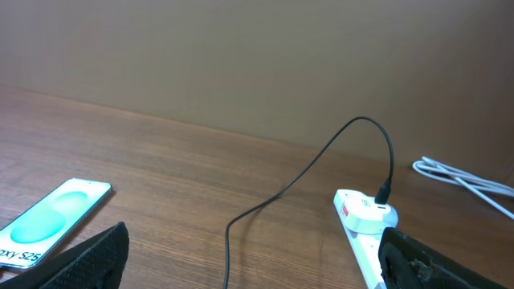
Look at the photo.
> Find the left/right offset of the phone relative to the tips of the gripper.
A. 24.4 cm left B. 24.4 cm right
A.
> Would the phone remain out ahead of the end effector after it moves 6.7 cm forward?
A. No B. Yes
B.
